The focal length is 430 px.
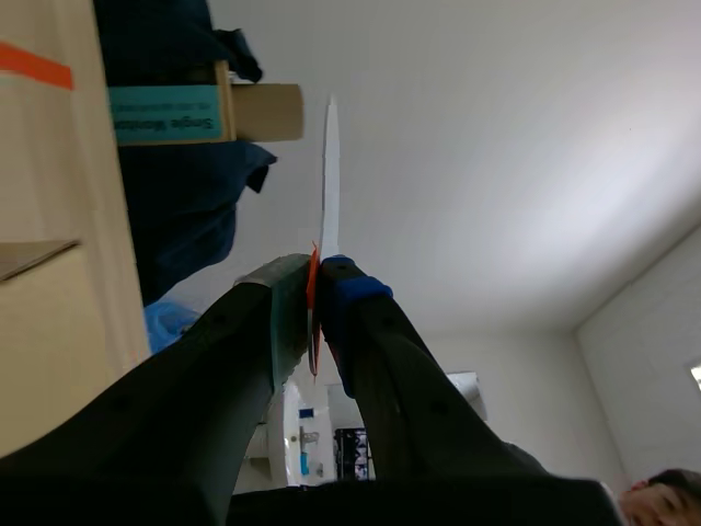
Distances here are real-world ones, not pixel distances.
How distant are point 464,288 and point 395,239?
53.3cm

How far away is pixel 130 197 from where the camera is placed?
0.52m

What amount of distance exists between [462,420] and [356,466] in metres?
2.59

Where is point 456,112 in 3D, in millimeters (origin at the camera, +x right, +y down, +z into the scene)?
(254, -381, 1099)

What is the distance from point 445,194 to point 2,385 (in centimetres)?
131.2

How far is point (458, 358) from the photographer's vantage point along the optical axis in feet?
7.99

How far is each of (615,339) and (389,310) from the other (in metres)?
2.38

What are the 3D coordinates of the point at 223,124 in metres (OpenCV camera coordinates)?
(-0.170, -0.174, 0.545)

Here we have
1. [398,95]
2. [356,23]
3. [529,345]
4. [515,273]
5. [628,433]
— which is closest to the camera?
[356,23]

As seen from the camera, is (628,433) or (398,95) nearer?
(398,95)

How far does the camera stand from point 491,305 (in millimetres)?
2091

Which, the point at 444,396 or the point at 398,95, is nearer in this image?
the point at 444,396

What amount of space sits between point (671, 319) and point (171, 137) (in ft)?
6.43

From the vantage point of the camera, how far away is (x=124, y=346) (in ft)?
1.51

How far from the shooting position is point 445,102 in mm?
1070

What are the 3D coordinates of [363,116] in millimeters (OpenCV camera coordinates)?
(14, -368, 1096)

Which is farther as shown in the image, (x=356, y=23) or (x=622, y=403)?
(x=622, y=403)

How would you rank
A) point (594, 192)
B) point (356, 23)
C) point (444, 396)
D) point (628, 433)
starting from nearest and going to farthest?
point (444, 396)
point (356, 23)
point (594, 192)
point (628, 433)

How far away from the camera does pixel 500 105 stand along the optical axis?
42.68 inches

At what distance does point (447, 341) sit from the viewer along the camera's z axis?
8.112 ft

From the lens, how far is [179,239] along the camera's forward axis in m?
0.58

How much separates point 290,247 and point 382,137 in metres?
0.60

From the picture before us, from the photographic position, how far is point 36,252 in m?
0.19
